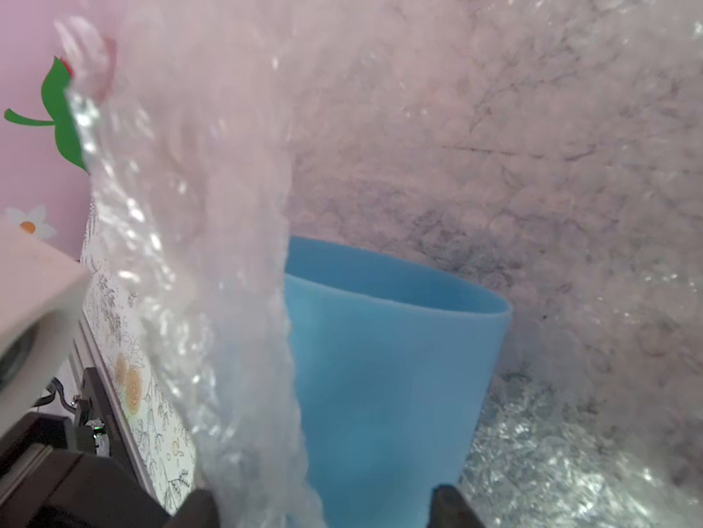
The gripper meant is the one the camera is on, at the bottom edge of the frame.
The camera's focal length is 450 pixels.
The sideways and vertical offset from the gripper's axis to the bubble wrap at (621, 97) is 82 mm right and 71 mm up.
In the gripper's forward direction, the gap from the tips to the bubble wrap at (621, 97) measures 67 mm.
